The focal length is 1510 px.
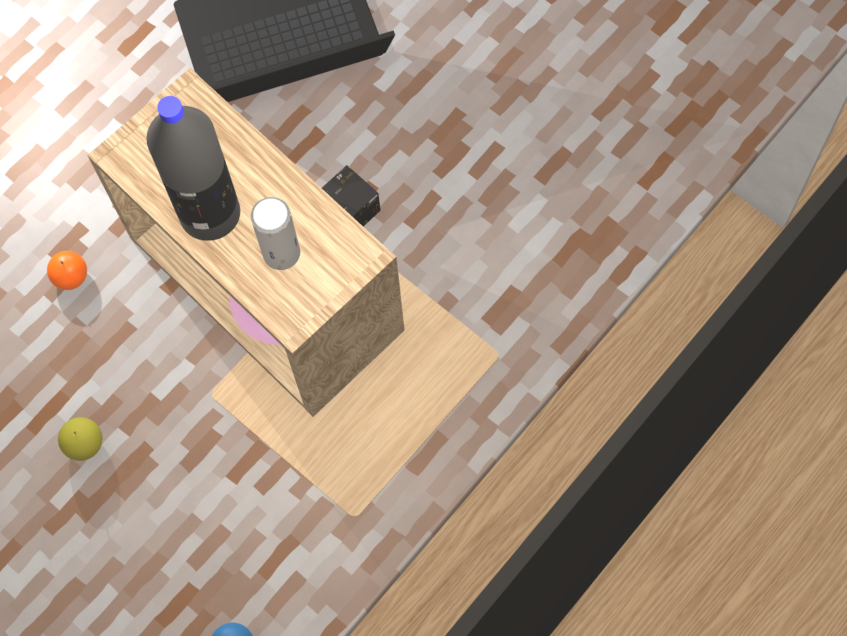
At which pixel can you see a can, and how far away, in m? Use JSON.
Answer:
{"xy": [275, 233], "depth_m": 1.990}

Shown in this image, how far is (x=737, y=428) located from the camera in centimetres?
327.1

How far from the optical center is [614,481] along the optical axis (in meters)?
2.082

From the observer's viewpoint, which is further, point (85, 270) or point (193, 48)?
point (193, 48)

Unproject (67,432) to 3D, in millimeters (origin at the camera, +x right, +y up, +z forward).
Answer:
(-541, -173, 2288)

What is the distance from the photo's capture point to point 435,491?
2302mm

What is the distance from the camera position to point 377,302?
219.1cm

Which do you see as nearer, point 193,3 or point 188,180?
point 188,180

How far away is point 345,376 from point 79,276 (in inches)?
18.12

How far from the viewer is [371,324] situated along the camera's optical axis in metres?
2.241

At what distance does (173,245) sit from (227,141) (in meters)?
0.312

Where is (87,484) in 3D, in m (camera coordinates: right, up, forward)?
(-0.517, -0.256, 2.320)

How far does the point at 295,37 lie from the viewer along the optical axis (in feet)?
8.447

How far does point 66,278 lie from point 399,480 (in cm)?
61.9

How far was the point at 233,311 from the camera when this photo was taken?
237.6cm

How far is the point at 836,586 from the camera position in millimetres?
3145

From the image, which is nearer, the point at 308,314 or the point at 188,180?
the point at 188,180

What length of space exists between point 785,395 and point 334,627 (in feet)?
4.711
